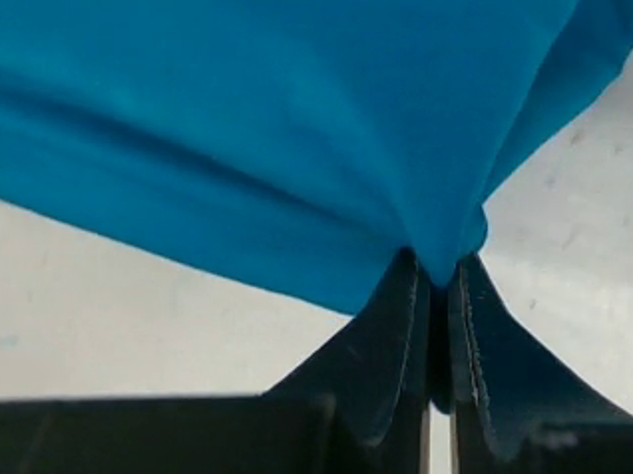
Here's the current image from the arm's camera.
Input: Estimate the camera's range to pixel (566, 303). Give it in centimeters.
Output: It's about 29 cm away.
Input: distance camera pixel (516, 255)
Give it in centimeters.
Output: That's 29 cm.
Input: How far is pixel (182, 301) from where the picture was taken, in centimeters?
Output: It's roughly 36 cm from the lens.
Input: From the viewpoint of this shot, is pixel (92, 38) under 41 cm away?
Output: yes
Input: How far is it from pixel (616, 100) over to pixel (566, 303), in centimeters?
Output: Roughly 8 cm in a straight line.
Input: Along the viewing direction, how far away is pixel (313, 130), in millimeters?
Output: About 159 mm from the camera.
